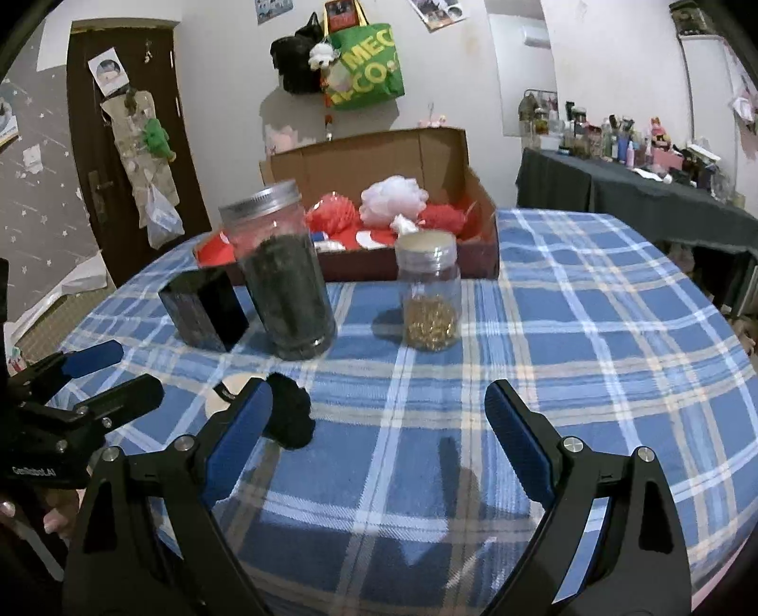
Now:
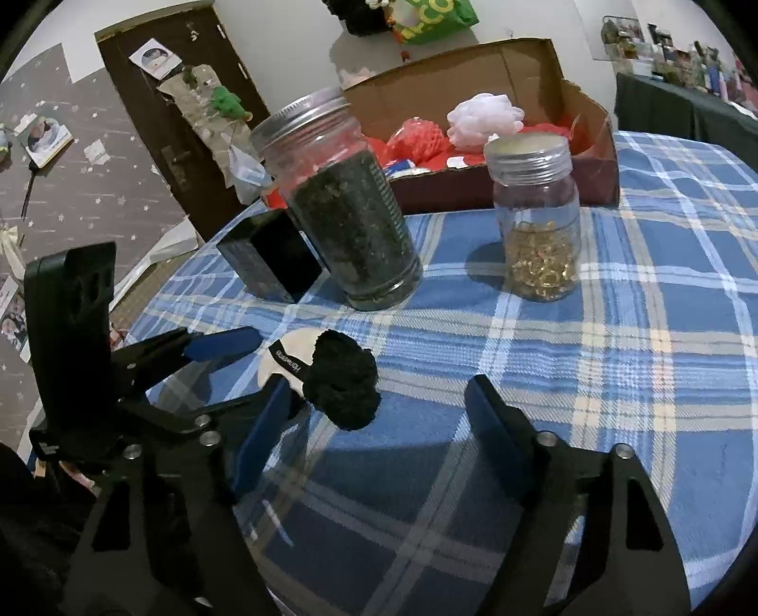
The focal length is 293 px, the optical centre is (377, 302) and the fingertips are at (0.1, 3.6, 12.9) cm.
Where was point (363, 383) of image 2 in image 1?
[303, 412]
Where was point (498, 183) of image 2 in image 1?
[402, 268]
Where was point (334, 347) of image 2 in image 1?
[280, 384]
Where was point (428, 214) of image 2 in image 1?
[341, 283]
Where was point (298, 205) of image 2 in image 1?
[253, 273]
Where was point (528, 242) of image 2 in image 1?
[421, 309]
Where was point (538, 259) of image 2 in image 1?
[428, 321]
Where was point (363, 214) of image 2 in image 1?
[300, 284]
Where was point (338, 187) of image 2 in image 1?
[285, 262]
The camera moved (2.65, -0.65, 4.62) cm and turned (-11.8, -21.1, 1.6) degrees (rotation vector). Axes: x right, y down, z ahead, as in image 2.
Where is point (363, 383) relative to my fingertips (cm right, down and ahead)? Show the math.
Match in image 1: (303, 412)
Lens distortion: too large to triangulate
Depth ≈ 12.6 cm
Right of the camera = (x - centre x) × depth / focal length = (363 - 377) × 12.6 / 293 = -0.6 cm
Down from the camera = (y - centre y) × depth / focal length = (383 - 302) × 12.6 / 293 = 3.5 cm
Offset = (right, down, depth) - fingertips = (-0.6, 3.5, 12.6) - (0.1, 3.6, 12.9) = (-0.7, -0.1, -0.3) cm
Between the fingers? yes
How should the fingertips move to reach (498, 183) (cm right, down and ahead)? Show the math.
Match in image 1: (402, 268)
Lens distortion: too large to triangulate
Depth ≈ 11.5 cm
Right of the camera ≈ 5.4 cm
Down from the camera ≈ -5.3 cm
Offset = (right, down, depth) - fingertips = (5.4, -5.3, 11.5) - (0.1, 3.6, 12.9) = (5.3, -8.9, -1.4) cm
Between the fingers? no
